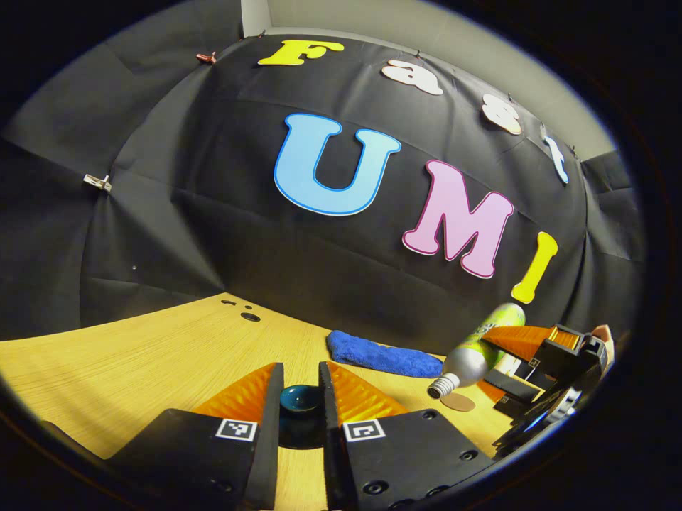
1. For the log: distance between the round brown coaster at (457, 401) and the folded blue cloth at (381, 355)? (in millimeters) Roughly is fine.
233
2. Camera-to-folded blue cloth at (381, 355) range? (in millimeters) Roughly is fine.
492
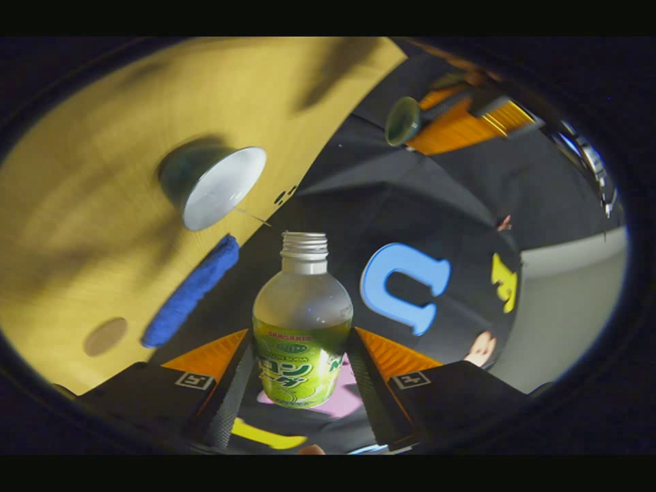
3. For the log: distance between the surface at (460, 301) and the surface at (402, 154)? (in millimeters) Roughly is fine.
547
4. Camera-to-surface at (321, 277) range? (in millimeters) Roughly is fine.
125
